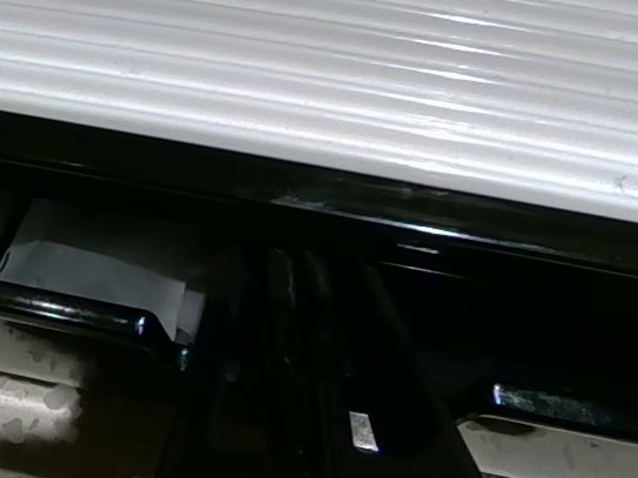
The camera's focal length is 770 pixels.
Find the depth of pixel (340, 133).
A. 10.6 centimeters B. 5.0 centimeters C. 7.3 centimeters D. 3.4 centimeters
A.
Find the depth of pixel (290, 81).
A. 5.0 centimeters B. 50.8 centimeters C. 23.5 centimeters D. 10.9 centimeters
D.
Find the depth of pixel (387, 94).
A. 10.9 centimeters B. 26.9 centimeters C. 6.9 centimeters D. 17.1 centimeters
A.
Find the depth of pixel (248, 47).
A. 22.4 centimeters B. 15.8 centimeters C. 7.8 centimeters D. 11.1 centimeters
D.
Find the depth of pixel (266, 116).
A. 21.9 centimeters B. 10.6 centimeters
B.
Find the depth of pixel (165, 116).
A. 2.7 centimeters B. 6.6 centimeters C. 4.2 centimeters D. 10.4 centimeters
D.
